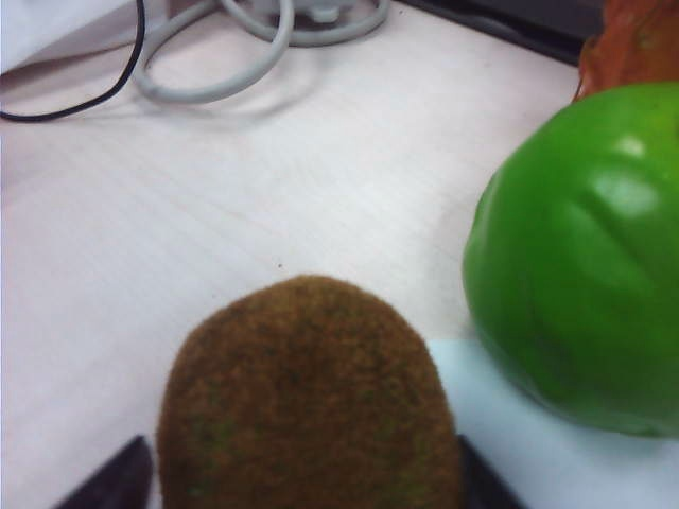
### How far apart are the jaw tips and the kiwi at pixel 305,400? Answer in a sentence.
From the end effector fingertips to the kiwi at pixel 305,400 it is 1.9 centimeters.

